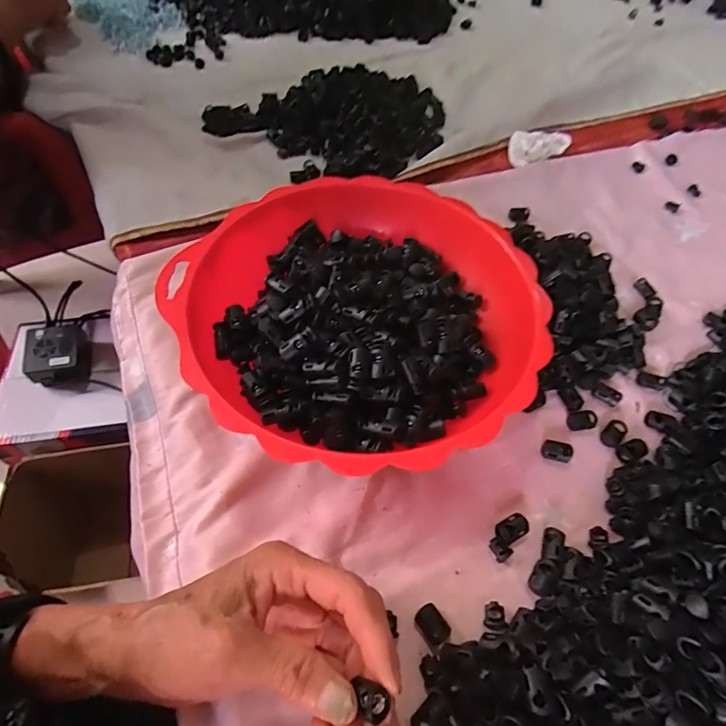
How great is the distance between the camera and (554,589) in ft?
0.894

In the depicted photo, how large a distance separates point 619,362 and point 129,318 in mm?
400

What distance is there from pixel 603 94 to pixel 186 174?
0.535 metres

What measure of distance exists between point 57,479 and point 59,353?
18.1 cm

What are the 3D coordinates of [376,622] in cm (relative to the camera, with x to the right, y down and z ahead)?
(0.6, 11.7, 20.7)

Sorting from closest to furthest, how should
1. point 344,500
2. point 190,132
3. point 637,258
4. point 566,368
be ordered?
point 344,500
point 566,368
point 637,258
point 190,132

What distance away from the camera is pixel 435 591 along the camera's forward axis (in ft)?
0.894

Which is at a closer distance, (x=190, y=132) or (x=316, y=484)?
(x=316, y=484)

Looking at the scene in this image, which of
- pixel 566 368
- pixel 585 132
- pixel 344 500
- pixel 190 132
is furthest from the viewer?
pixel 585 132

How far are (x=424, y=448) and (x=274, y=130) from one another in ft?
1.396

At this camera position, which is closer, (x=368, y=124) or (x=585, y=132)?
(x=368, y=124)

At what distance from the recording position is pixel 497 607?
0.875ft

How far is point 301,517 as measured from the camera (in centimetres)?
29.8

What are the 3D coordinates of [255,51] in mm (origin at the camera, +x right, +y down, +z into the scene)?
(-145, -418, 619)

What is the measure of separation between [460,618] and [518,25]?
831 mm

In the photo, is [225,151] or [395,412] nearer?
[395,412]

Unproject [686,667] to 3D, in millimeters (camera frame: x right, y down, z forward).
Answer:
(156, 147, 223)

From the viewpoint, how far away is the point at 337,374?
0.957 ft

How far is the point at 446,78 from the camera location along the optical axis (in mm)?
613

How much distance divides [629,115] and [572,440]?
19.48 inches

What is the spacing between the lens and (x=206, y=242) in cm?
33.0

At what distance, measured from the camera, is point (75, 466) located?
2.118ft

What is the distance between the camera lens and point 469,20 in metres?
0.714
